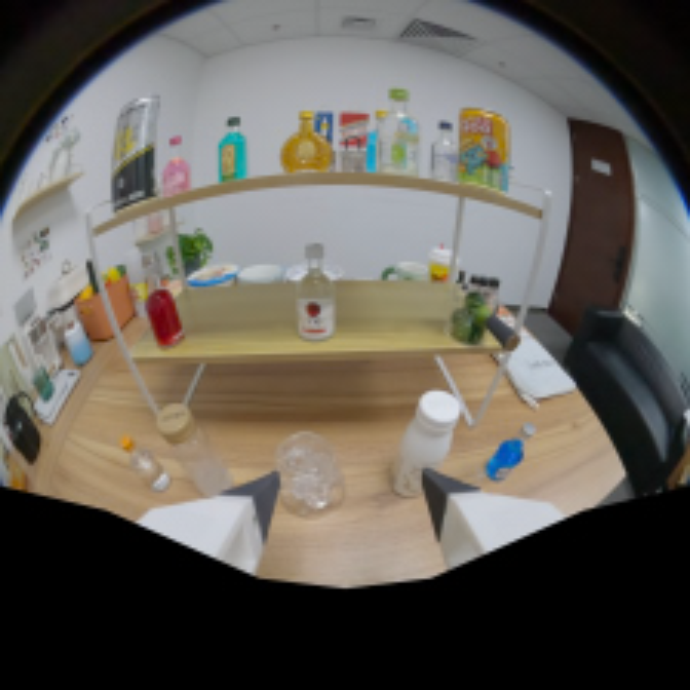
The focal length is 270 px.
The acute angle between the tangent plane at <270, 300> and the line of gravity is 89 degrees.
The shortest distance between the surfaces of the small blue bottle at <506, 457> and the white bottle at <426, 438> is 9.7 cm.
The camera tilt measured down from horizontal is 34 degrees.
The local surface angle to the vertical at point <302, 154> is 6 degrees.
